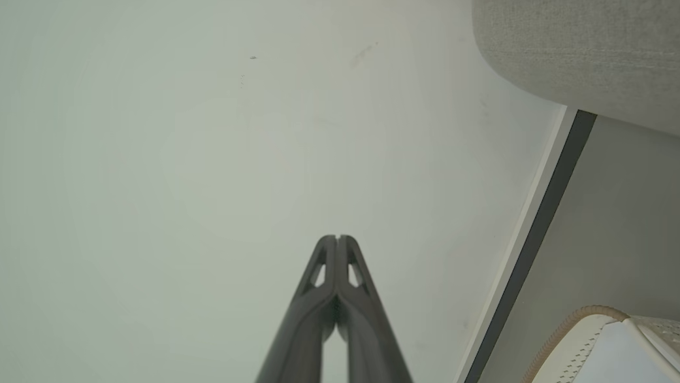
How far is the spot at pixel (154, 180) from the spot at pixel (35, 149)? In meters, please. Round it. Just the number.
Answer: 0.19
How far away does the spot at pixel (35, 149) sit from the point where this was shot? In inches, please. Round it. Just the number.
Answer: 20
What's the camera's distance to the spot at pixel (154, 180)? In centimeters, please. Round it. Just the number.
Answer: 56
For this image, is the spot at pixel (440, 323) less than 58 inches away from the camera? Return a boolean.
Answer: True
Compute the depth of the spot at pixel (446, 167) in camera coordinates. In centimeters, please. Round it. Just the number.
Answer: 59
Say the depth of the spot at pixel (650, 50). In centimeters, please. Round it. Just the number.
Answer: 17
